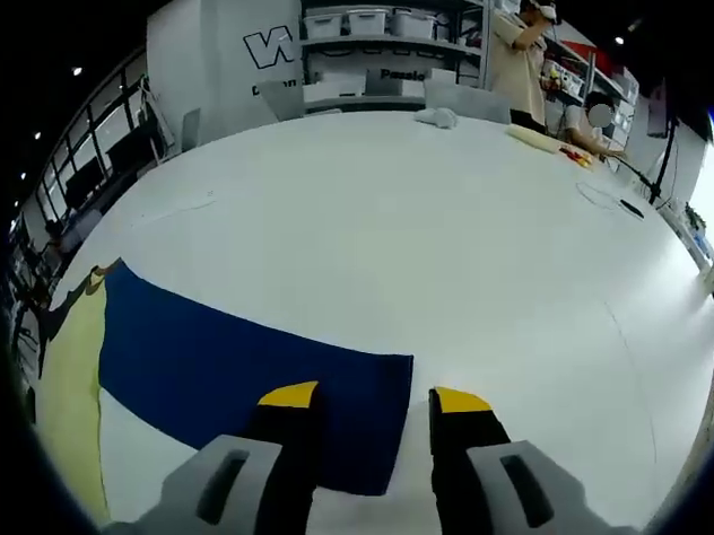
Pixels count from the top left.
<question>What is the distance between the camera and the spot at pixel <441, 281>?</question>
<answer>around 0.182 m</answer>
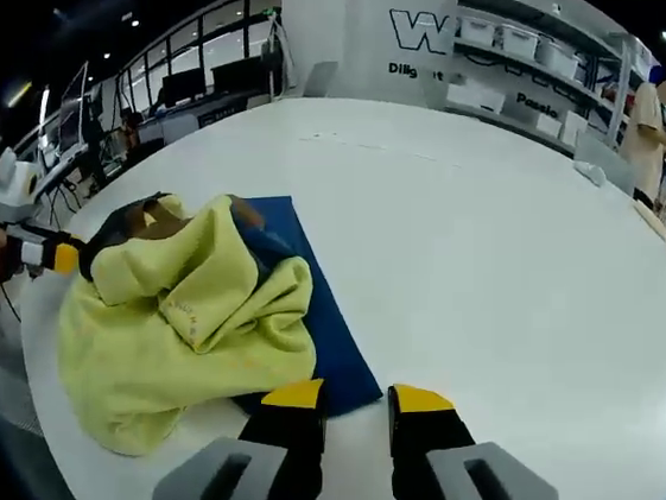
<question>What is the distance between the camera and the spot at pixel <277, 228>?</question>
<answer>around 0.201 m</answer>
